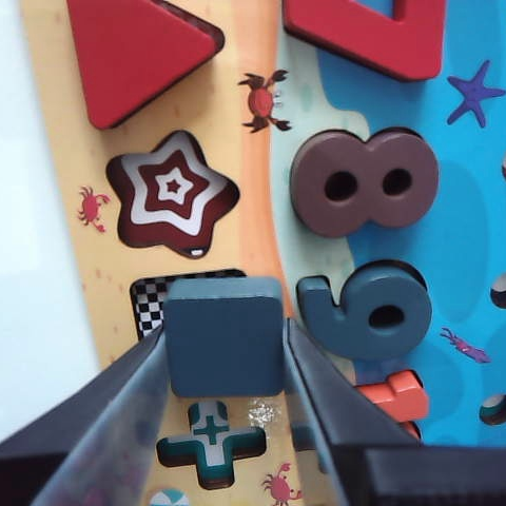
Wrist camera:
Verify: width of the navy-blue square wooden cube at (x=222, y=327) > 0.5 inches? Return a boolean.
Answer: True
